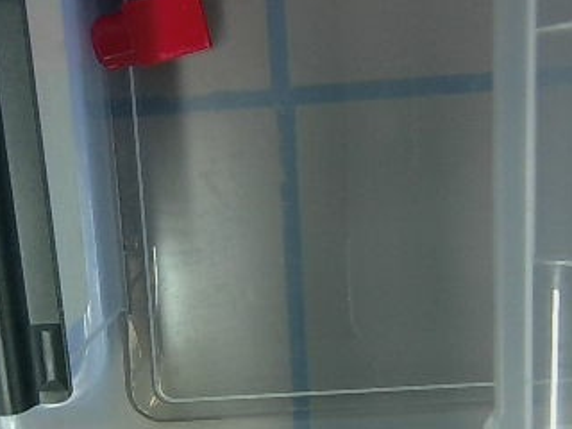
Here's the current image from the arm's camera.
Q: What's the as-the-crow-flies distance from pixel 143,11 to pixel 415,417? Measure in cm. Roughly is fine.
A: 27 cm
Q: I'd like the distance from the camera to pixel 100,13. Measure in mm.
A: 419 mm
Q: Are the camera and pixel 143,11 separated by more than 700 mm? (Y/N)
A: N
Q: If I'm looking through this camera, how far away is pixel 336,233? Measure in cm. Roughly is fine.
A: 47 cm
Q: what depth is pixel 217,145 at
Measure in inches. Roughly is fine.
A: 18 in
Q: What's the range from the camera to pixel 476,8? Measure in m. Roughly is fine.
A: 0.45 m
